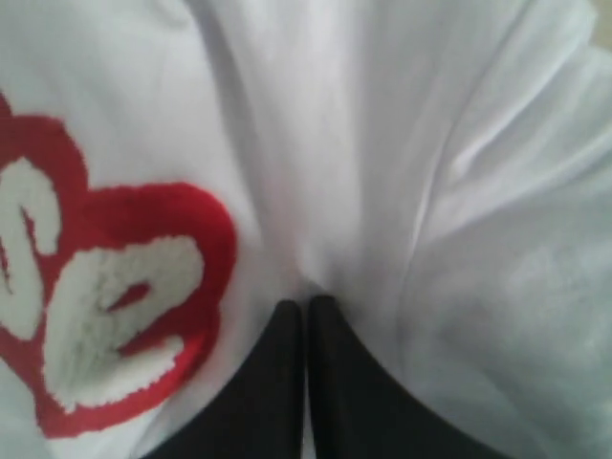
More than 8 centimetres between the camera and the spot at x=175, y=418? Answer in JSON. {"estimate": true}
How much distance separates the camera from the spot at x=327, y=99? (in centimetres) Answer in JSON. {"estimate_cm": 11.1}
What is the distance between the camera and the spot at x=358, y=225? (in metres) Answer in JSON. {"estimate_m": 0.115}
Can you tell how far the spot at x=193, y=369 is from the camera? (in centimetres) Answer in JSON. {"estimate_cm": 12.1}
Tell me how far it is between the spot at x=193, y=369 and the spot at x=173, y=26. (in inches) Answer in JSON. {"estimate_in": 3.3}
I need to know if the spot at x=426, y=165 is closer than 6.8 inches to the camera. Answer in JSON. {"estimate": true}
